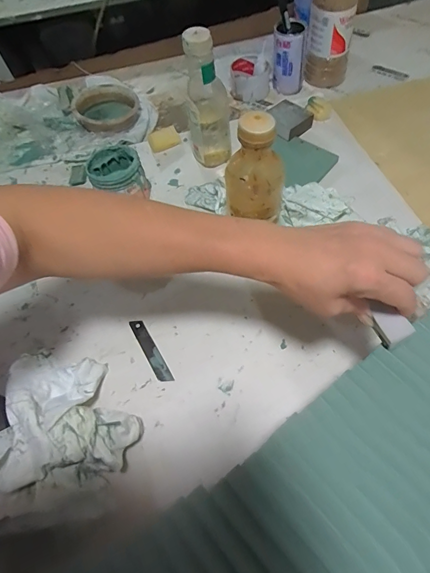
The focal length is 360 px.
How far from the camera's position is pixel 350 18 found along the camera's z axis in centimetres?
64.4

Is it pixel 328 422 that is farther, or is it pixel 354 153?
pixel 354 153

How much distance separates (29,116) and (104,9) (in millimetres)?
551

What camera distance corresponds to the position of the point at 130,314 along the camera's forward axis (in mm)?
502

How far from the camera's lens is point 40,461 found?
344mm

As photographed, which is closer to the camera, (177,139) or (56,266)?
(56,266)

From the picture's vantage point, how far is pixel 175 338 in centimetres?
47.6

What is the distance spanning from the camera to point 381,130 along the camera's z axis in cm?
63.6

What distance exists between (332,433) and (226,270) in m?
0.156

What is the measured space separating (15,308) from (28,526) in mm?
279

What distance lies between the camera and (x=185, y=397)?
438mm

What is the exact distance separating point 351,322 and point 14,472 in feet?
1.307

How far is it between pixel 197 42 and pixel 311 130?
0.267m

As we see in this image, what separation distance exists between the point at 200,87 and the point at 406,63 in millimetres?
554

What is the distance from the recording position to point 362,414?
11.29 inches

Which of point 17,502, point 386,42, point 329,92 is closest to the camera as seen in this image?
point 17,502

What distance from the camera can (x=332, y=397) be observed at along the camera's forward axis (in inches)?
11.72

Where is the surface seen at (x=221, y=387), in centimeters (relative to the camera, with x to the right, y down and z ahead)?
(1.0, 12.3, 43.9)

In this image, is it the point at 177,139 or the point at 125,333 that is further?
the point at 177,139

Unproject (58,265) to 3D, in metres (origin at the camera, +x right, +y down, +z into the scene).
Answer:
(-0.124, -0.017, 0.297)

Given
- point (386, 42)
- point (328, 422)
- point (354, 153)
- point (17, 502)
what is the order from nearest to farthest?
point (328, 422) < point (17, 502) < point (354, 153) < point (386, 42)

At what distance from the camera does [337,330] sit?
1.502 feet

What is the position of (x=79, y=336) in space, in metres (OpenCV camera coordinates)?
(-0.178, 0.067, 0.494)
